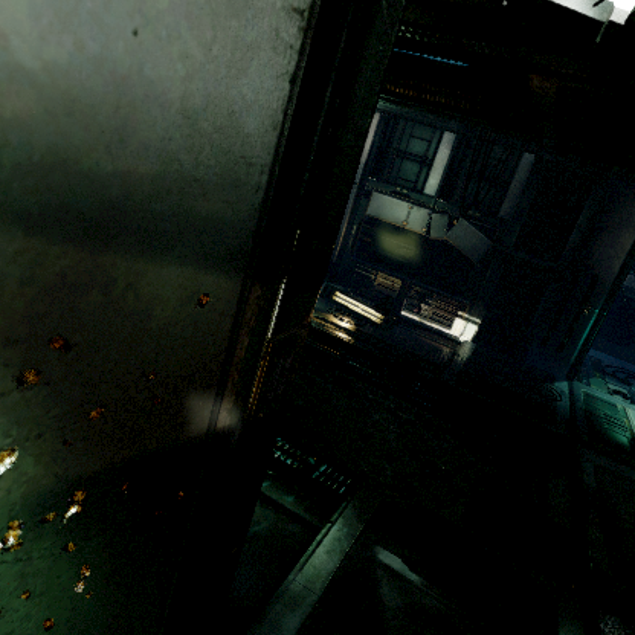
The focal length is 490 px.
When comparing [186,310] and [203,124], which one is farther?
[186,310]

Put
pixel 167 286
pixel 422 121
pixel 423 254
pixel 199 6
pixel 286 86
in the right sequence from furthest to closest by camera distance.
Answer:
pixel 423 254 > pixel 422 121 > pixel 286 86 > pixel 167 286 > pixel 199 6

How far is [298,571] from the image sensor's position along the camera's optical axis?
13.0 feet

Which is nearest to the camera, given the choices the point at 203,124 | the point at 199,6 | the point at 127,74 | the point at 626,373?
the point at 127,74

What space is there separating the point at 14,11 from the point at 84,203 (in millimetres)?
246

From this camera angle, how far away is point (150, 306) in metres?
0.94

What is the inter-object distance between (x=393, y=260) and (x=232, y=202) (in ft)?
37.6

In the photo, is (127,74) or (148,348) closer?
(127,74)

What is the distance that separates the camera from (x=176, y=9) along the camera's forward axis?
725 mm

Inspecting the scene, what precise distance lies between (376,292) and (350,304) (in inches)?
65.4

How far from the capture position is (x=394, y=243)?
1208cm

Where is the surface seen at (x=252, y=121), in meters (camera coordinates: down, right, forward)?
(-0.40, -0.13, 0.99)

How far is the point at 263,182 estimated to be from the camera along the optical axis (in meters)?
1.11

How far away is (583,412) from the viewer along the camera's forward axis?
9208 millimetres

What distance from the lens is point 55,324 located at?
76cm

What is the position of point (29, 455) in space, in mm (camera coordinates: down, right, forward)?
(229, -479, 816)

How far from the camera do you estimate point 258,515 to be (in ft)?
14.9

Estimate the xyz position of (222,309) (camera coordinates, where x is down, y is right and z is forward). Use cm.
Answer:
(-2, -23, 117)

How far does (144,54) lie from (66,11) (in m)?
0.13

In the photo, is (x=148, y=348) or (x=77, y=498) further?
(x=148, y=348)

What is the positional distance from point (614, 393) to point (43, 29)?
13196 mm

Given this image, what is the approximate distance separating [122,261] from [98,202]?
0.12 meters

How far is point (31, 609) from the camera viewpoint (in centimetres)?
98
